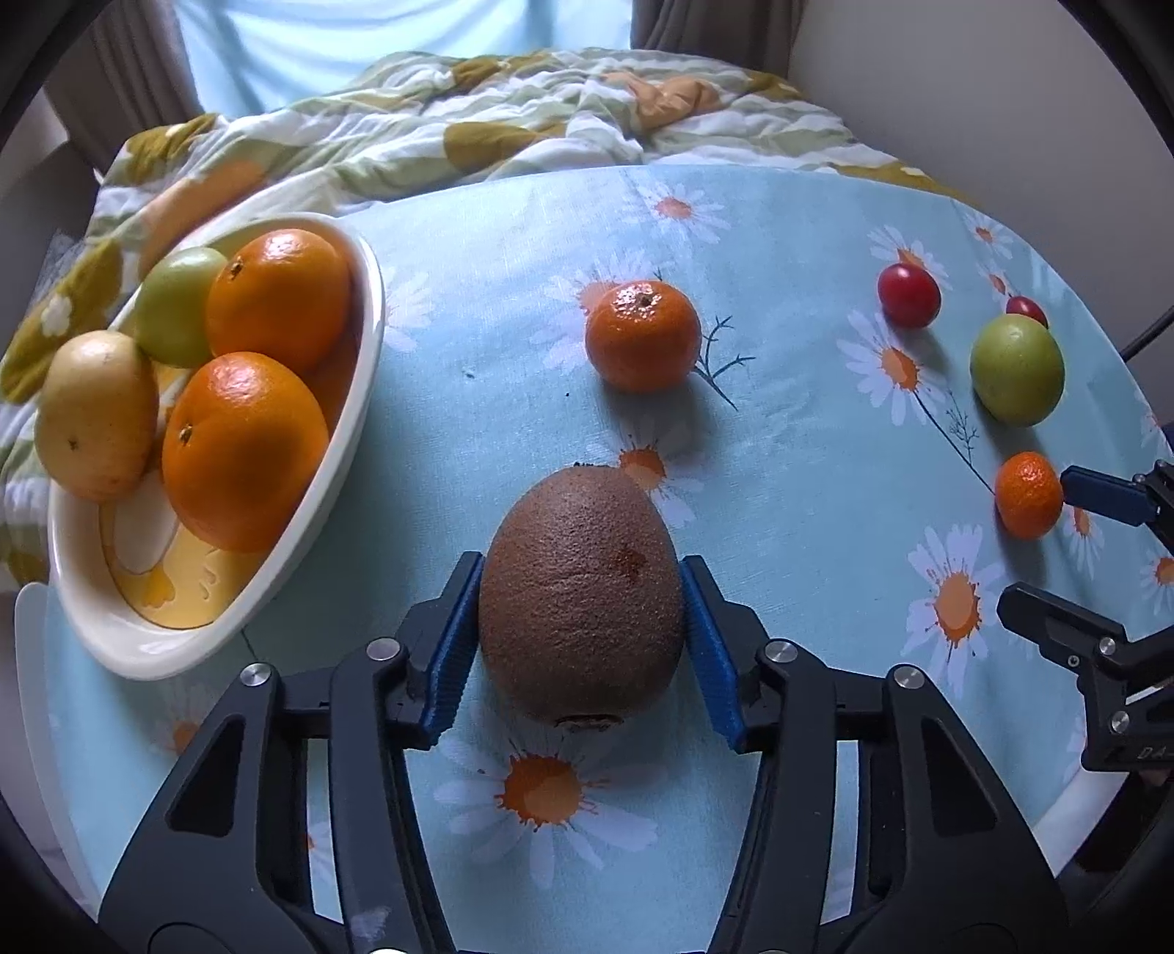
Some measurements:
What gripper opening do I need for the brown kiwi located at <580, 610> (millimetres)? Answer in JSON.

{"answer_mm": 46}

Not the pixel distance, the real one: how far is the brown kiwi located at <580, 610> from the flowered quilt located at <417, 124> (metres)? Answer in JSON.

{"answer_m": 0.703}

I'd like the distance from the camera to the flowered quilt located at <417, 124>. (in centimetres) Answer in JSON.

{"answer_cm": 50.6}

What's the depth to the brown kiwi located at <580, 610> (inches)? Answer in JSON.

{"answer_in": 3.5}

